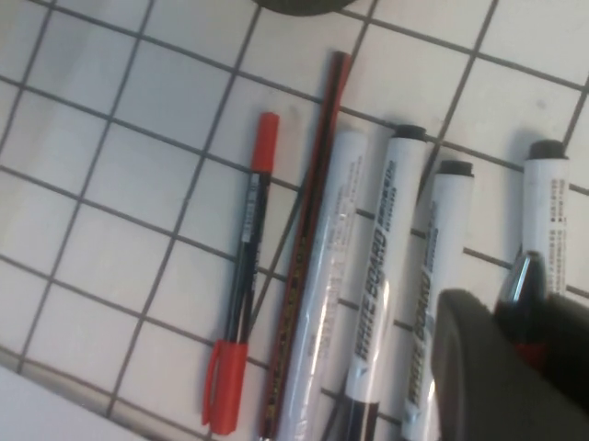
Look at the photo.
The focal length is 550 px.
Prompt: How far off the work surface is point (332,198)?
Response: 0.6 inches.

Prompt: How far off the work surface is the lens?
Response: 9.6 inches.

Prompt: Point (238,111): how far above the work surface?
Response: 0.0 inches.

